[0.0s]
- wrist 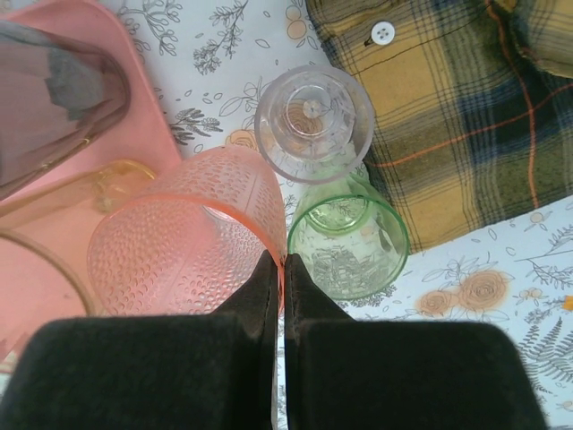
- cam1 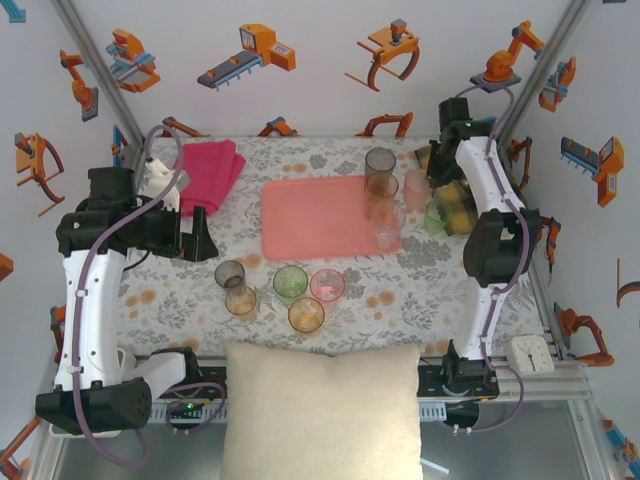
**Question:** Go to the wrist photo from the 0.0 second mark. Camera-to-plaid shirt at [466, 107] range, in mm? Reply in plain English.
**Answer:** The distance from the camera to the plaid shirt at [466, 107] comes out to 208 millimetres.

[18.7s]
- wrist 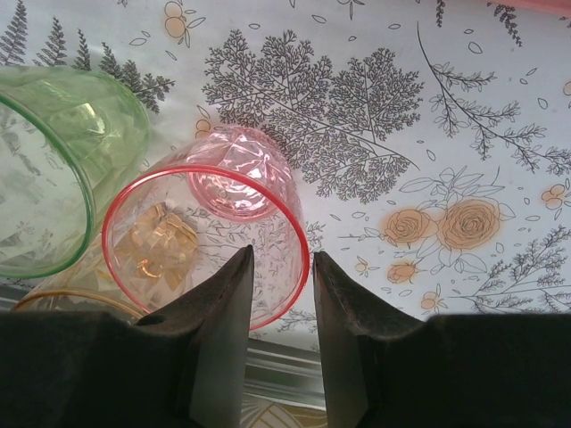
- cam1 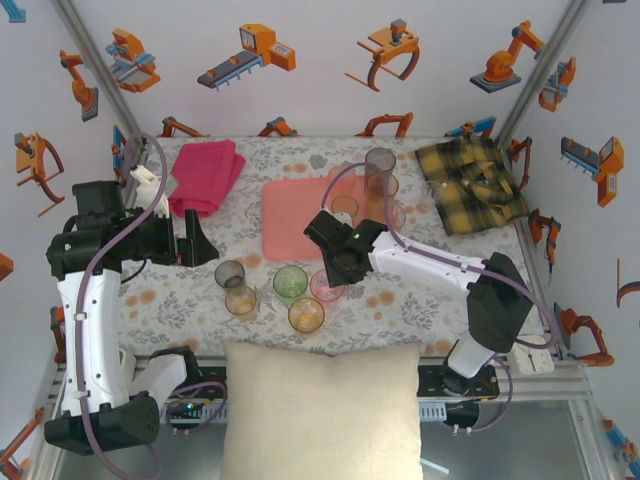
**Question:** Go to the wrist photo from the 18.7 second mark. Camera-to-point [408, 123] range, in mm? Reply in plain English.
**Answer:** Looking through the camera, point [408, 123] is about 200 millimetres away.

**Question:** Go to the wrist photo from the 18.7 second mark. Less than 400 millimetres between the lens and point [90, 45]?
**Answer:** Yes.

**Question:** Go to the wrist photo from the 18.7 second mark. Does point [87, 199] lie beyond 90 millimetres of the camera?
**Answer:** Yes.

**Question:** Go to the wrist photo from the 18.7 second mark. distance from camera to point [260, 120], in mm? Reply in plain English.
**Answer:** As far as I can tell, point [260, 120] is 203 millimetres from the camera.

